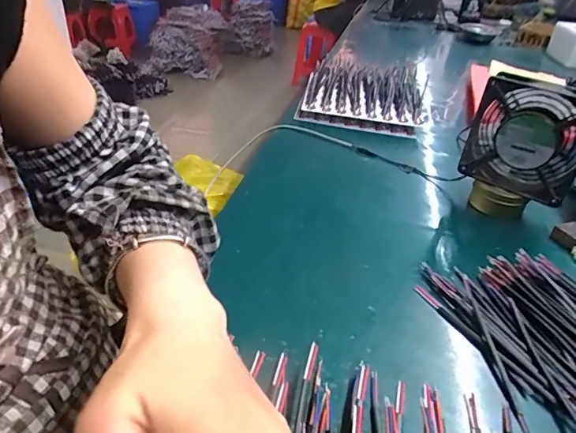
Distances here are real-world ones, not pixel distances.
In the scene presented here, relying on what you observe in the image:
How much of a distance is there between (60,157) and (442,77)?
1564 mm

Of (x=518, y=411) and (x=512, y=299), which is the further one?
(x=512, y=299)

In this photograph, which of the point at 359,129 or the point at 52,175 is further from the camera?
the point at 359,129

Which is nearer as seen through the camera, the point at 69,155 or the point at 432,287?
the point at 69,155

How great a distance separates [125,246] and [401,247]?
0.285m

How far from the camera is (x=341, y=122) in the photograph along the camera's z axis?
0.725 m

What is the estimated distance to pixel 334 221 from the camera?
49.3cm

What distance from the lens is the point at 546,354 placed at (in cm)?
34.4

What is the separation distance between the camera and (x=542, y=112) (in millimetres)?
476

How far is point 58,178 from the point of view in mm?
301

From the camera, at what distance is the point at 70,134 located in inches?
11.29

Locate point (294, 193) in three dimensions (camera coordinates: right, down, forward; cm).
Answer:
(0.8, -2.8, 54.0)

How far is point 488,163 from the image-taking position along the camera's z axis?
1.709 ft

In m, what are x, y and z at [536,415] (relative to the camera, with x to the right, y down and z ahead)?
(0.171, 0.137, 0.304)

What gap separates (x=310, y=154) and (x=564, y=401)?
17.16 inches

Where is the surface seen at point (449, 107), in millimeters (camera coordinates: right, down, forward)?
(589, -399, 1611)

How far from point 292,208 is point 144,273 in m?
0.294

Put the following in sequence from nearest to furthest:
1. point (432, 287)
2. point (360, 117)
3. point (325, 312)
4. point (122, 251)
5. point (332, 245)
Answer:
point (122, 251) < point (325, 312) < point (432, 287) < point (332, 245) < point (360, 117)

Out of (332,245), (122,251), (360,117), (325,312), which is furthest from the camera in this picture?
(360,117)

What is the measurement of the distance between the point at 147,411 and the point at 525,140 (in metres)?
0.461

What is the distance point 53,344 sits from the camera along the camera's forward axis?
317mm

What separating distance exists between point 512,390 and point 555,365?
0.044m

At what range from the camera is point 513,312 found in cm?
38.0
